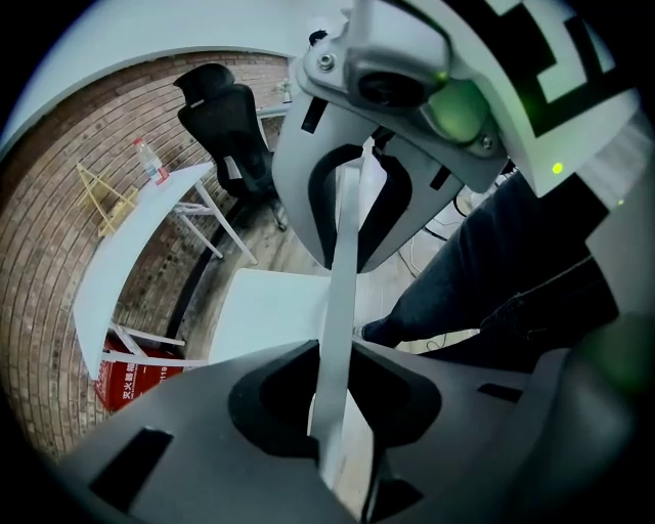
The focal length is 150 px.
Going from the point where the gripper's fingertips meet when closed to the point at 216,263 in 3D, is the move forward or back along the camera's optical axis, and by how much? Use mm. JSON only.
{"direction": "forward", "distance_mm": 981}

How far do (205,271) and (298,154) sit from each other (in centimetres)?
139.8

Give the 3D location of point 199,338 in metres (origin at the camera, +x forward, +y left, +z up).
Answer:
(0.819, 0.892, -0.487)

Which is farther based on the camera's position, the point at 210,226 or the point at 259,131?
the point at 210,226

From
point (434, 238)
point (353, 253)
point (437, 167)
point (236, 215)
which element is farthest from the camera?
point (236, 215)

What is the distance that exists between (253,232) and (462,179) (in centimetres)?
139.3

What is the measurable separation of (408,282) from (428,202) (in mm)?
1034

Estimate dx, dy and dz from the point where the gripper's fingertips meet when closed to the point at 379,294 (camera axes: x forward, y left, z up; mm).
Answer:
(845, -308, -119)

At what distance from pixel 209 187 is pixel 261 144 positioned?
25.03 inches

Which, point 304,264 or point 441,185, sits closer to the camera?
point 441,185

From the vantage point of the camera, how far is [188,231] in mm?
888

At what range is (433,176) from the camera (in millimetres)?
67

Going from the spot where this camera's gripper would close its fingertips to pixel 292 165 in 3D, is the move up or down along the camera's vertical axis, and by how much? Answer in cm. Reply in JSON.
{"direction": "up", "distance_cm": 11.0}

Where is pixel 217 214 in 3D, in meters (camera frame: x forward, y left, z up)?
(0.647, 0.554, 0.262)

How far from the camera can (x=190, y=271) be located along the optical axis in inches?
37.21

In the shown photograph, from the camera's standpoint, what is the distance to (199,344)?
0.799 meters

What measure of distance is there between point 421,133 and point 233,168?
109.5cm

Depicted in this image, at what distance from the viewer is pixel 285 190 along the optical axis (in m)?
0.088

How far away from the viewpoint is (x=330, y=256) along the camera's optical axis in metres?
0.125

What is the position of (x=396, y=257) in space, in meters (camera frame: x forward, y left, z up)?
(1.082, -0.490, 0.072)

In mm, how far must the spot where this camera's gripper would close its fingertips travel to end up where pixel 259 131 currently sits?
1027

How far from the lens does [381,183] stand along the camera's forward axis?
62.26 inches

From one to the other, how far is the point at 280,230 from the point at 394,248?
4.077 ft

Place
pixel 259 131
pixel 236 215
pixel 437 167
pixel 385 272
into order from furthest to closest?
pixel 236 215 > pixel 385 272 > pixel 259 131 > pixel 437 167

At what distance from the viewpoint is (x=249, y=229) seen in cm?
124.4

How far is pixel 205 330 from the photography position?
2.786 ft
